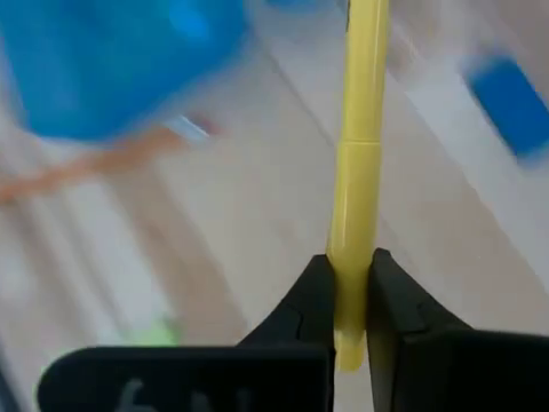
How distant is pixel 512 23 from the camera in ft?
0.540

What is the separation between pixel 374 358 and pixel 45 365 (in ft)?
0.886

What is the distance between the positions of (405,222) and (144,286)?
0.522 ft

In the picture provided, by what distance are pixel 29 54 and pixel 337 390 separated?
0.294 metres

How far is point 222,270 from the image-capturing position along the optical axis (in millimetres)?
215

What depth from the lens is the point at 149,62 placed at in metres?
0.234

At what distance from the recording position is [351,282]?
87 millimetres

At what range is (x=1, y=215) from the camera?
0.907 ft

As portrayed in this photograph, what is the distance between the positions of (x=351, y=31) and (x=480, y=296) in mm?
140

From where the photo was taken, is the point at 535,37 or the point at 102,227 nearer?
the point at 535,37

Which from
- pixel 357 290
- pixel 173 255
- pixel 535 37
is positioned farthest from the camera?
pixel 173 255

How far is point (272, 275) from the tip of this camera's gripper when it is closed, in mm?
100

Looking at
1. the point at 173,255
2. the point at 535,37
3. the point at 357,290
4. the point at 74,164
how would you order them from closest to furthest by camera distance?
the point at 357,290 → the point at 535,37 → the point at 173,255 → the point at 74,164

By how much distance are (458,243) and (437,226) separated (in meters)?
0.012

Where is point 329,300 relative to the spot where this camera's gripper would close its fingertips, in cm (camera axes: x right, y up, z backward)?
(-0.7, 0.0, 3.4)

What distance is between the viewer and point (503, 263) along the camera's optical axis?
165mm

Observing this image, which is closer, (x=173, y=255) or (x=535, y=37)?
(x=535, y=37)

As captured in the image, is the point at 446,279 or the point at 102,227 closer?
the point at 446,279

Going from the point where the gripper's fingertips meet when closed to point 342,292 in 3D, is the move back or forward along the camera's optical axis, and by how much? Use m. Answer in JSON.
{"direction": "back", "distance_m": 0.021}

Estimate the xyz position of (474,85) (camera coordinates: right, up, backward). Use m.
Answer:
(0.095, 0.058, -0.170)

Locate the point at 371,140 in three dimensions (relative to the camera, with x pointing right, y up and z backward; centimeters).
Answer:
(2.3, 1.6, -8.7)

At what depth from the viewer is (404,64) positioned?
0.596 ft

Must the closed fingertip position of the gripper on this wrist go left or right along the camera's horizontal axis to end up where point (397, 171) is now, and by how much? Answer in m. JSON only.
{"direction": "right", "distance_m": 0.043}

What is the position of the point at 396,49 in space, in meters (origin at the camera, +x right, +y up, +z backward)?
(0.062, 0.079, -0.183)

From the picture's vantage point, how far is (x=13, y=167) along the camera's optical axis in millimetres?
275

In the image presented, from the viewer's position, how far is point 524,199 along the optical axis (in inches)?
6.39

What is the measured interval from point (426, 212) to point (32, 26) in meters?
0.284
